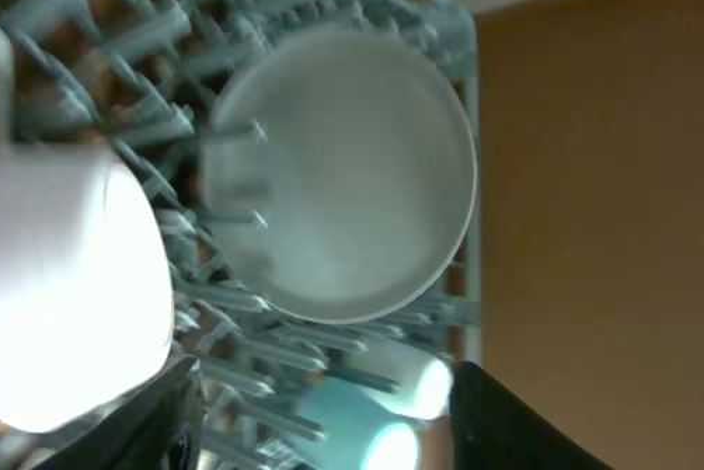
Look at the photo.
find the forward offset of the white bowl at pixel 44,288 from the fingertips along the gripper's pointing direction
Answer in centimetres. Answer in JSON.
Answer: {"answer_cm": 7.3}
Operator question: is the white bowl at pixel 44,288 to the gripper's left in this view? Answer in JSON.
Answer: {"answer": true}
